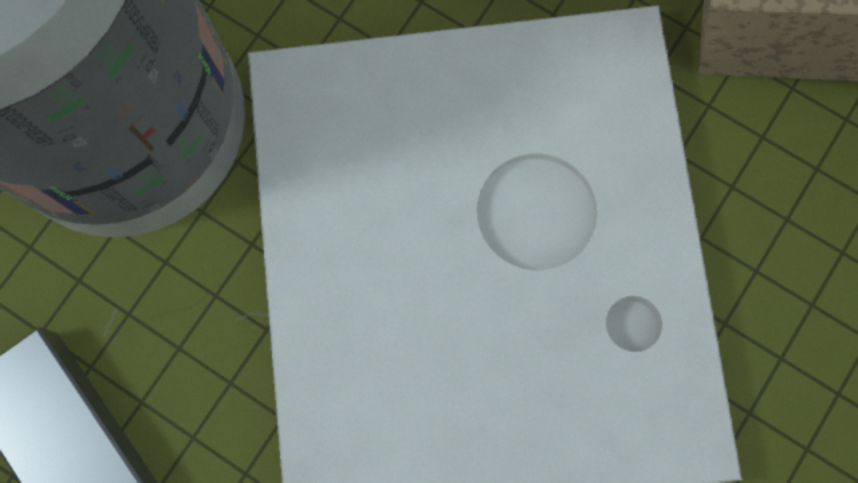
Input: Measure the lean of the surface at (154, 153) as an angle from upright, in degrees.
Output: 0
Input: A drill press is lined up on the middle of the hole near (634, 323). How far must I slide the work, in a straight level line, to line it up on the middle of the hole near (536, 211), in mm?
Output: 37
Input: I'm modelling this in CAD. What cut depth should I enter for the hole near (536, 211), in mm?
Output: 5
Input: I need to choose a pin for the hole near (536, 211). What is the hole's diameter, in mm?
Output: 31
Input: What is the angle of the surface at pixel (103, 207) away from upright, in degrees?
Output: 0
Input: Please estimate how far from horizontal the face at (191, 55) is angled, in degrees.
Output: 90
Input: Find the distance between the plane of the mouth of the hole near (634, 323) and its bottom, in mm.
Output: 7
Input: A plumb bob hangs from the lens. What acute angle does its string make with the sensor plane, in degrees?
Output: 78
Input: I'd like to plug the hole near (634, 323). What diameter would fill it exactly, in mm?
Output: 14
